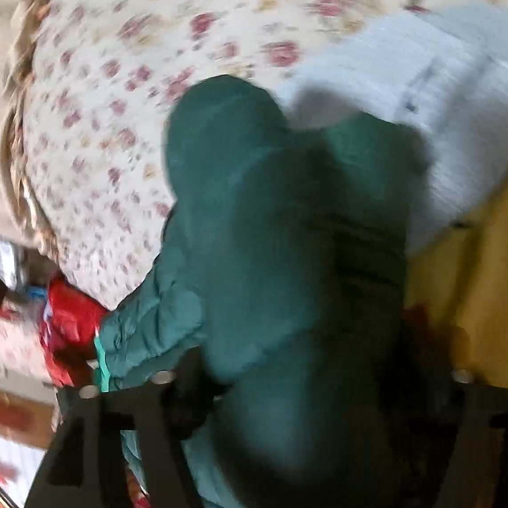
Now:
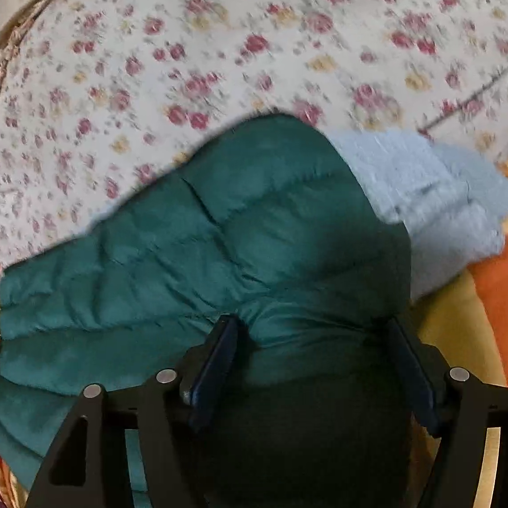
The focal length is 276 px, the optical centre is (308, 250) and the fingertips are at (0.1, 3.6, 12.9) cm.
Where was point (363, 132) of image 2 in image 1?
[346, 39]
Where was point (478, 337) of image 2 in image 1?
out of view
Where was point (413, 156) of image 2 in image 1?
[407, 38]
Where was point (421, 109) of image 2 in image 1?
out of view
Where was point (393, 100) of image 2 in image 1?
out of view
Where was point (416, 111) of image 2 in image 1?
out of view
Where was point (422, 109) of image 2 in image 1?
out of view
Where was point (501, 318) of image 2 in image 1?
out of view
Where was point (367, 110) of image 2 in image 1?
[339, 15]
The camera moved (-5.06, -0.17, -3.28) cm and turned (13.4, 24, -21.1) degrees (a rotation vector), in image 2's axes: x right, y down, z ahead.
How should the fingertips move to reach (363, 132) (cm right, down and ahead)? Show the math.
Match in image 1: (346, 39)
Lens distortion: too large to triangulate
Estimated depth ≈ 24.1 cm
Right of the camera ≈ 5.2 cm
Down from the camera ≈ -11.2 cm
Offset = (right, down, depth) - fingertips = (5.2, -11.2, 24.1) - (0.1, 3.6, 12.9) = (5.1, -14.8, 11.2) cm
Between the fingers? no
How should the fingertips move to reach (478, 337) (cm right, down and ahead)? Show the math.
Match in image 1: out of view, so can't triangulate
Estimated depth ≈ 14.3 cm
Right of the camera ≈ 10.7 cm
Down from the camera ≈ 5.5 cm
Offset = (right, down, depth) - fingertips = (10.7, 5.5, 14.3) - (0.1, 3.6, 12.9) = (10.6, 1.9, 1.4) cm
Between the fingers? no
